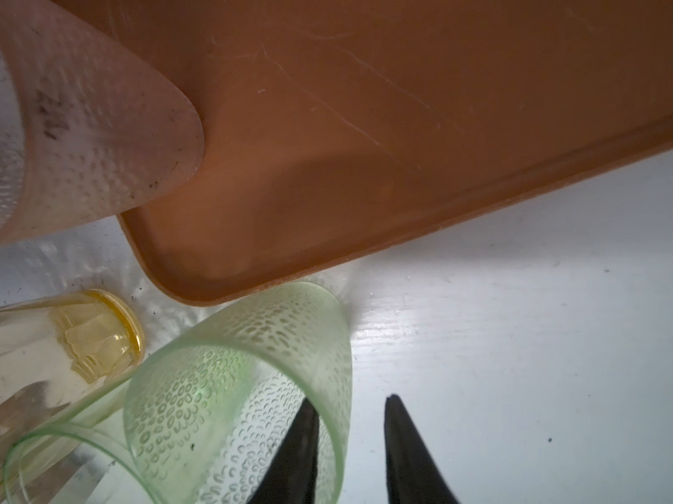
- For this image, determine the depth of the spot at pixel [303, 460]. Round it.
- Close to 3 inches.
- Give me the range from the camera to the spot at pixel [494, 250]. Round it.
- Looks like 5 inches.
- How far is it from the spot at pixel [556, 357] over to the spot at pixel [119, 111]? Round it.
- My estimate is 8 inches.
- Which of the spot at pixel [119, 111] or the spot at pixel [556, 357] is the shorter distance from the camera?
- It's the spot at pixel [119, 111].
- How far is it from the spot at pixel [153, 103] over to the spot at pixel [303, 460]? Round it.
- Looks like 5 inches.
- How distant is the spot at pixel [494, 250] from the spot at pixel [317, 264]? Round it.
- 3 inches
